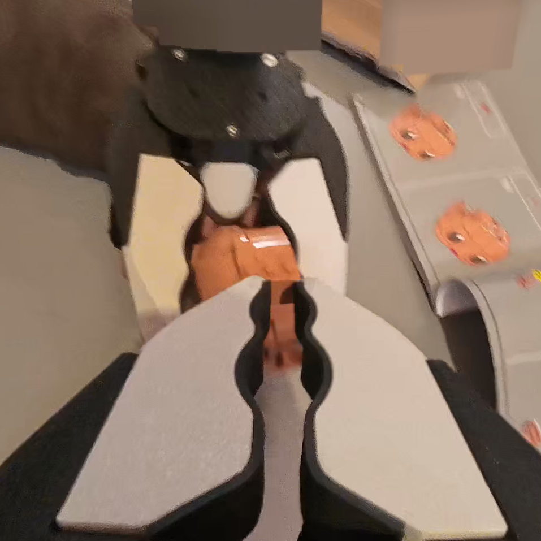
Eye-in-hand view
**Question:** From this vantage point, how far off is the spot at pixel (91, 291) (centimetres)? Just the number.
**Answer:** 28.5

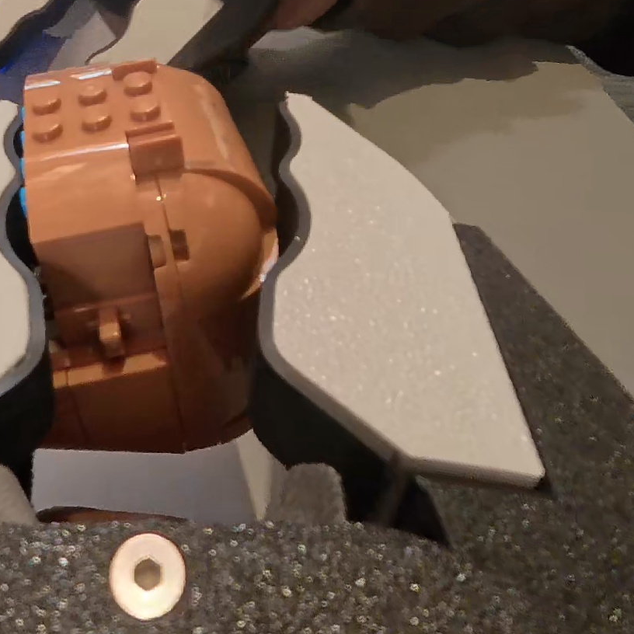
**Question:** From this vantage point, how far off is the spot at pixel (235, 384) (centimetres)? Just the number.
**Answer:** 10.5

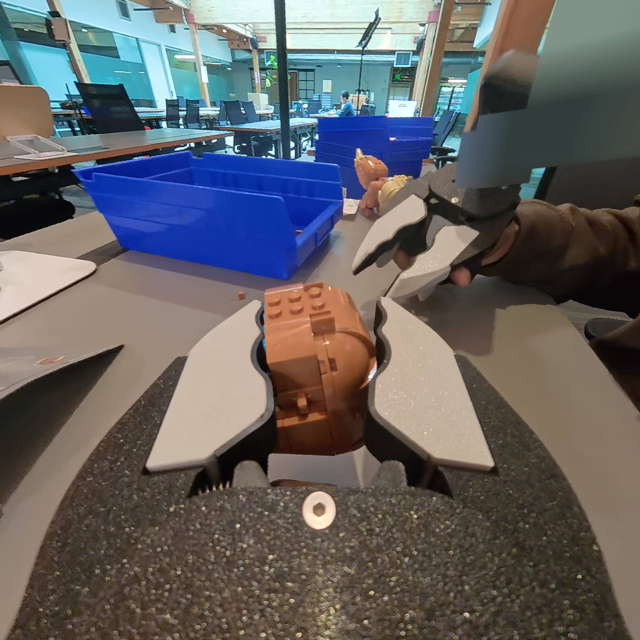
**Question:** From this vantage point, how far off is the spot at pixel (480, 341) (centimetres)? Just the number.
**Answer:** 26.8

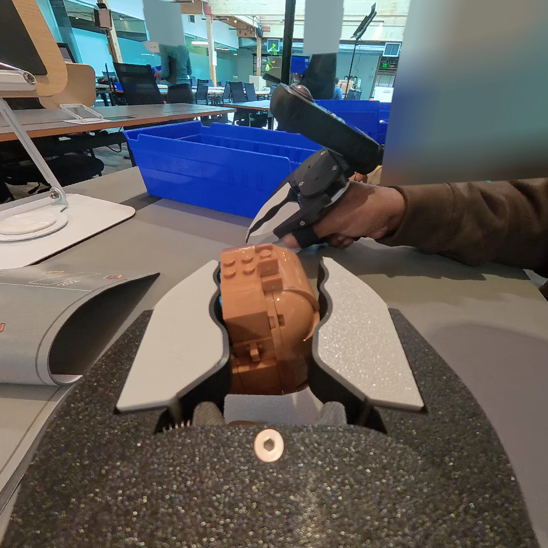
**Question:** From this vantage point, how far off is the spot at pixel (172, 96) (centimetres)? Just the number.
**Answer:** 322.9

